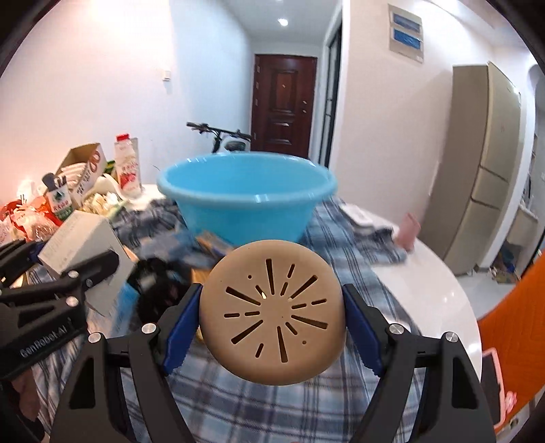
Q: If you measured from the camera, how much farther would the point at 345,116 be than the point at 314,273? Give it in meters. Answer in JSON.
A: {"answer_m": 1.16}
Q: Please compute the straight-line distance between the point at 175,283 and the point at 177,244. Give it in meters. Answer in JSON.
A: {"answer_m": 0.07}
Q: How much distance separates the camera from the point at 273,101? Give it in meters. Answer in JSON.
A: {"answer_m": 3.38}
Q: How far does the point at 175,283 lie from the point of view of this shot? Give it in meters. Answer in JSON.
A: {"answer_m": 0.19}
Q: which is nearer, the point at 177,244 or the point at 304,112
Answer in JSON.
A: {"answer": "point at 177,244"}
Q: What's the range from the camera to the point at 402,136? Give it in meters. Answer in JSON.
A: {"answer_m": 1.25}
Q: If I drew a straight line from the point at 402,136 to the point at 345,116, how long would it be? Give it in meters. Answer in JSON.
A: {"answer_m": 0.48}
